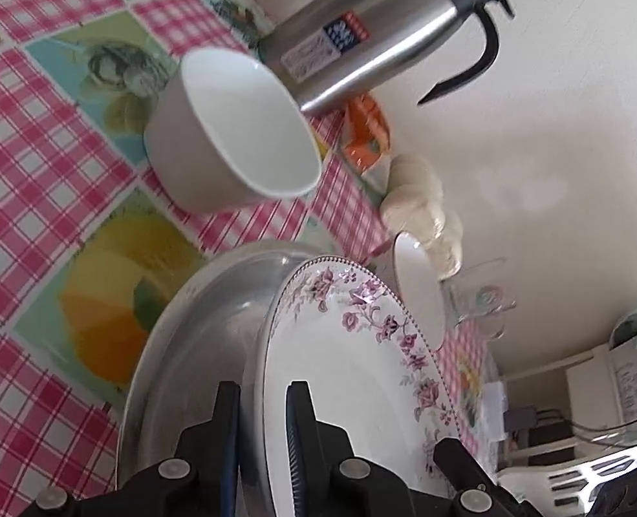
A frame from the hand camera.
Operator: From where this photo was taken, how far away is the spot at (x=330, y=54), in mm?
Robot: ~379 millimeters
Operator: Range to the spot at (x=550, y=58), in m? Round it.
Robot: ~0.46 meters
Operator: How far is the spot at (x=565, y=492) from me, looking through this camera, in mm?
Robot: ~694 millimeters
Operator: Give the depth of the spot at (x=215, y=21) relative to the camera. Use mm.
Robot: ~358 millimeters
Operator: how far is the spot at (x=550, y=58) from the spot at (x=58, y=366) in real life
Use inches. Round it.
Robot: ~26 inches
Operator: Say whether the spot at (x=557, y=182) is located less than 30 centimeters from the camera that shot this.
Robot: nope
